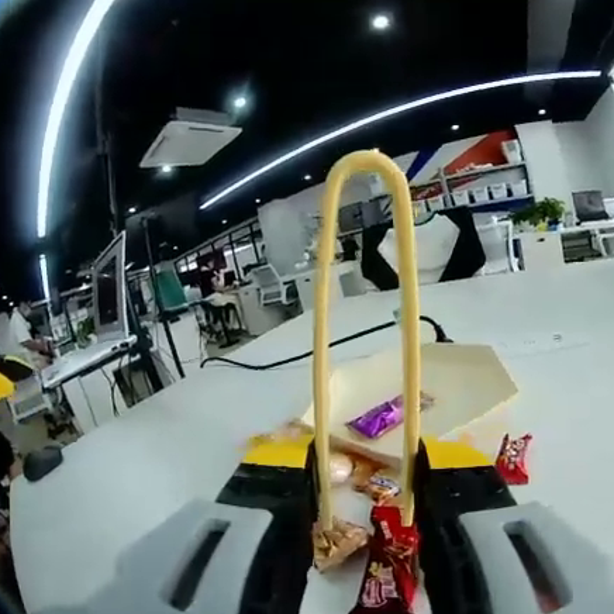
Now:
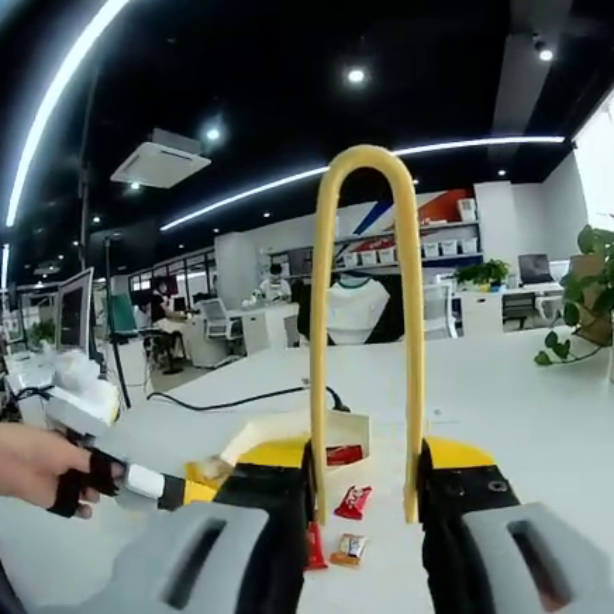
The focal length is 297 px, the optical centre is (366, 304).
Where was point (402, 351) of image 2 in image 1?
[483, 284]
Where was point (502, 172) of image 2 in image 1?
[542, 111]
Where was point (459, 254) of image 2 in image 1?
[510, 196]
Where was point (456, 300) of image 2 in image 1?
[516, 241]
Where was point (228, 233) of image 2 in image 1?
[271, 201]
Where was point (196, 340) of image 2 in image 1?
[250, 309]
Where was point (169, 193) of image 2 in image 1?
[204, 169]
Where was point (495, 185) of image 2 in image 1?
[536, 124]
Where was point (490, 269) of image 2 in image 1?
[546, 208]
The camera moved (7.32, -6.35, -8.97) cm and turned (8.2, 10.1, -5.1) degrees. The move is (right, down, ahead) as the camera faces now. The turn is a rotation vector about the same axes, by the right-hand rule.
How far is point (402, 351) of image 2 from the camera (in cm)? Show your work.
In image 1: (483, 284)
Lens distortion: too large to triangulate
Depth ≈ 92.6 cm
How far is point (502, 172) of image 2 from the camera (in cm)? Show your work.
In image 1: (542, 111)
Lens distortion: too large to triangulate
Depth ≈ 434.7 cm
